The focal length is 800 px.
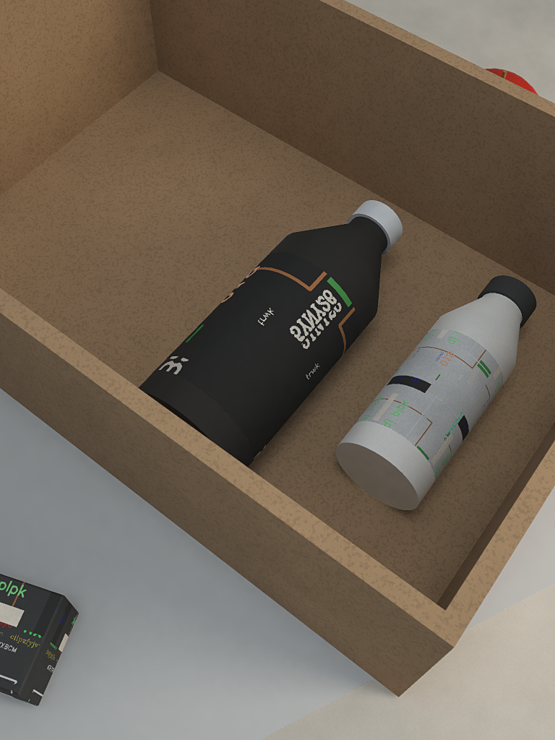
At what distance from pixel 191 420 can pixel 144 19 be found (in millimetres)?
315

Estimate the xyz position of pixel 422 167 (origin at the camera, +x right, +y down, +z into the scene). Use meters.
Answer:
(0.088, -0.123, 0.481)

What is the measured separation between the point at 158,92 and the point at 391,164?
7.28 inches

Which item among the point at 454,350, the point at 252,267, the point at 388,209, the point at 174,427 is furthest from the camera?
the point at 252,267

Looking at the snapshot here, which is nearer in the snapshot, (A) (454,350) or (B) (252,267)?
(A) (454,350)

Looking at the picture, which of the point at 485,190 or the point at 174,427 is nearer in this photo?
the point at 174,427

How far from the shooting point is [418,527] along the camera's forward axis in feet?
1.350

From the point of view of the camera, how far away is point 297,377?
1.298 ft

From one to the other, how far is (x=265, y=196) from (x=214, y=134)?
6.6 cm

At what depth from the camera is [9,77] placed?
0.468 metres

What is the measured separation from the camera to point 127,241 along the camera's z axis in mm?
500

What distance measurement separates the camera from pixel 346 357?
0.462 metres

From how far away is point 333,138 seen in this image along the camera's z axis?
20.17 inches

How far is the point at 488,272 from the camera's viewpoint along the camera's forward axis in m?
0.495

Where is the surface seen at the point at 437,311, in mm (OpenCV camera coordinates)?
(96, -35, 479)

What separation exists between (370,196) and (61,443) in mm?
252

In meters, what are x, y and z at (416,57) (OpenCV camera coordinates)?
(0.074, -0.167, 0.426)

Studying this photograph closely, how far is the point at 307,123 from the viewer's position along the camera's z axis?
0.518 meters

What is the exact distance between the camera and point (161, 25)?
0.540 meters

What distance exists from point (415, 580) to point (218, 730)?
118 mm

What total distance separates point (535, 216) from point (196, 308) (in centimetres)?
20.3

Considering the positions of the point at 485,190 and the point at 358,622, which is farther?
the point at 485,190

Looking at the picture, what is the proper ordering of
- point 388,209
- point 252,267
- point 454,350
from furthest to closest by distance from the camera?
point 252,267 > point 388,209 > point 454,350
